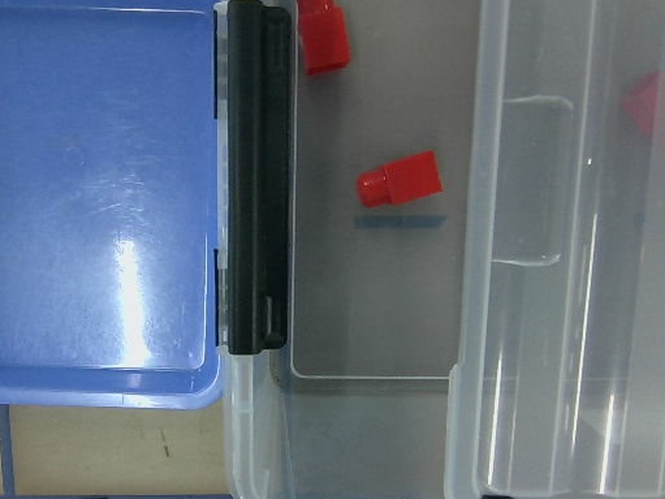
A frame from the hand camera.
> I need the length of the red block at (409, 179). Give it in cm. Format: JSON
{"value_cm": 5.8}
> Please work out how wide the red block at (409, 179) is. Give it in cm. Format: JSON
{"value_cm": 3.1}
